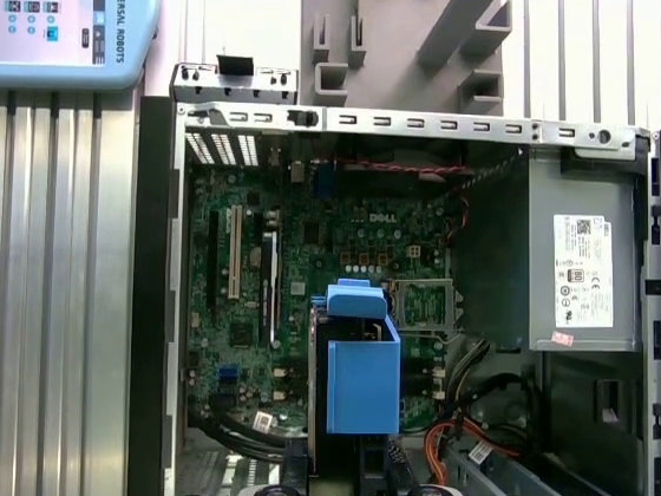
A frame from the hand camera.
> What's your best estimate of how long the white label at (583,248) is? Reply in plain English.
It comes to about 0.077 m.
